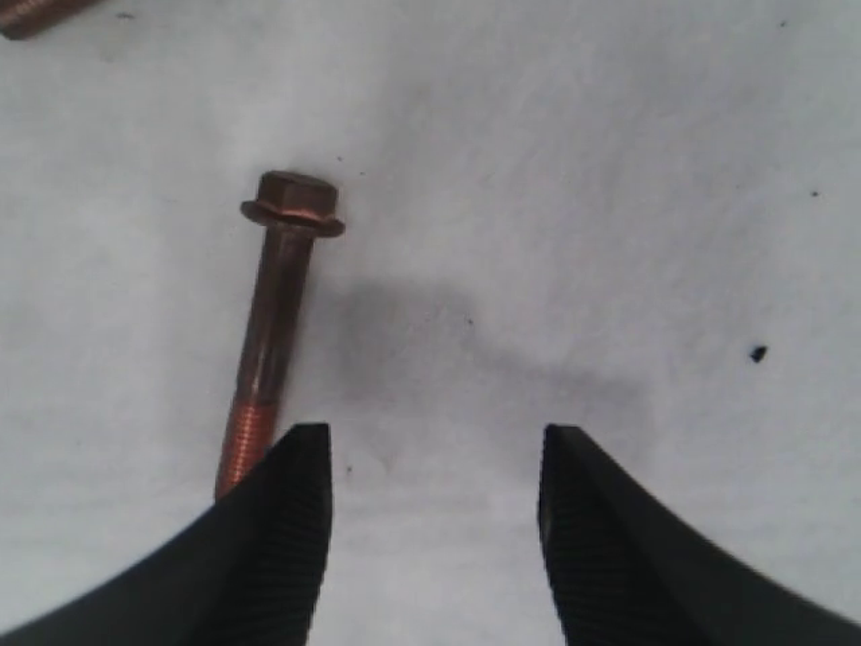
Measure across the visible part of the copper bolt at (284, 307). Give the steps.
True size ≈ 5.7 cm
Opposite edges: (272, 438), (297, 174)
Size in the image = √((297 − 272)² + (438 − 174)²) = 265 px
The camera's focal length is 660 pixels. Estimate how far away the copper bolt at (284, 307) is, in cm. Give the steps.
Depth = focal length × true size / size in the image = 660 × 5.7 / 265 = 14.2 cm
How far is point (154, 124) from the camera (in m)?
0.14
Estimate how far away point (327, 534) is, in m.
0.12
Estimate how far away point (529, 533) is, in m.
0.15
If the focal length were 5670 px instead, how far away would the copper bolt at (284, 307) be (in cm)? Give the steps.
Depth = focal length × true size / size in the image = 5670 × 5.7 / 265 = 122.0 cm
